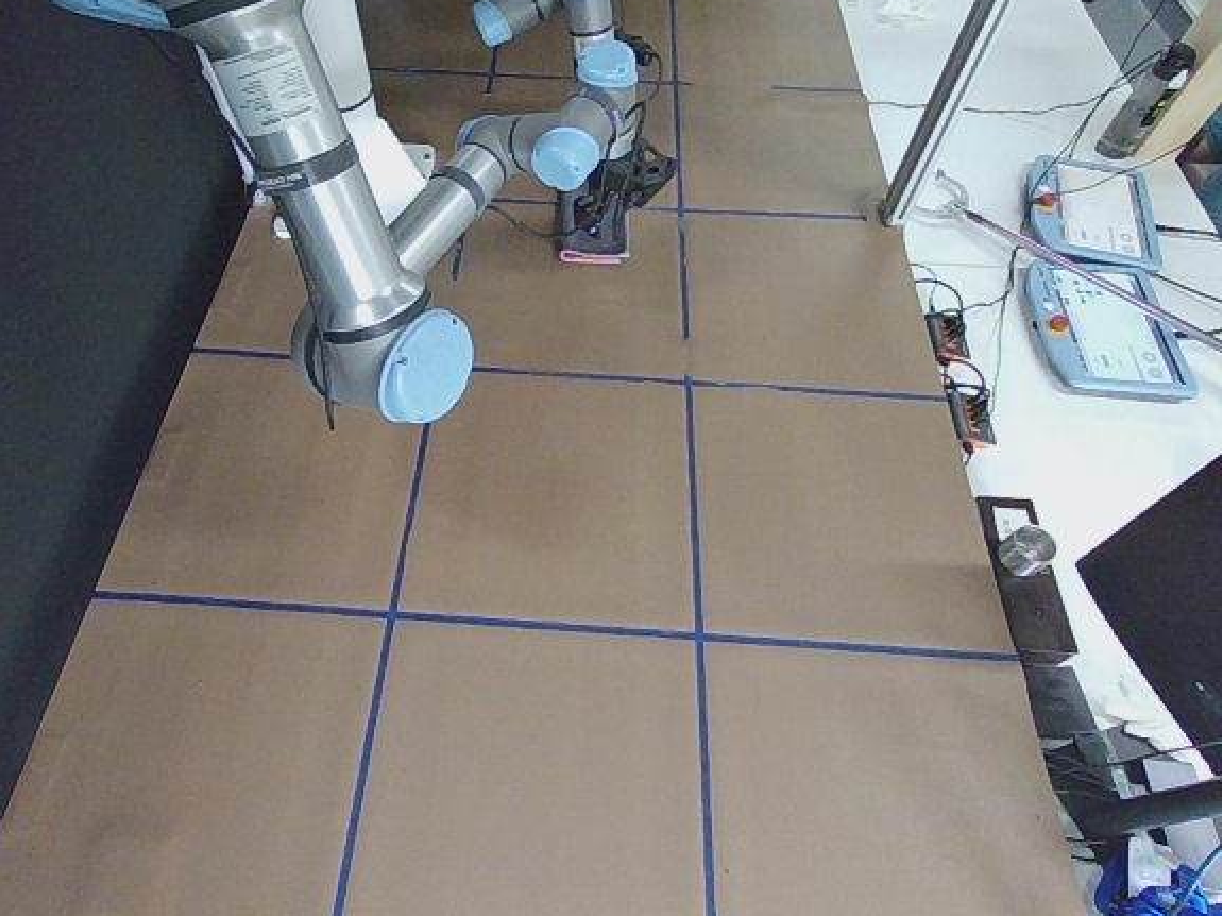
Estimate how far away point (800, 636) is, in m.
1.00
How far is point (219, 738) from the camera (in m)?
0.94
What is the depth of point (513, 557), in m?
1.06
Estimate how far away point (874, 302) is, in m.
1.33
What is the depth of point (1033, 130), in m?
1.77
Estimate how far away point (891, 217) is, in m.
1.41
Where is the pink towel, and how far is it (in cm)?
(570, 256), 139.0 cm
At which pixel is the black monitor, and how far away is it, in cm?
(1155, 583), 89.0 cm
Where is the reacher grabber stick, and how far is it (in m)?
(959, 207), 1.594 m
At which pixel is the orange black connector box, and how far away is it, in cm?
(946, 330), 137.8 cm
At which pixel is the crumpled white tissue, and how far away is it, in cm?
(897, 11), 203.7 cm
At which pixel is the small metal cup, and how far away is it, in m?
(1025, 551), 1.081 m
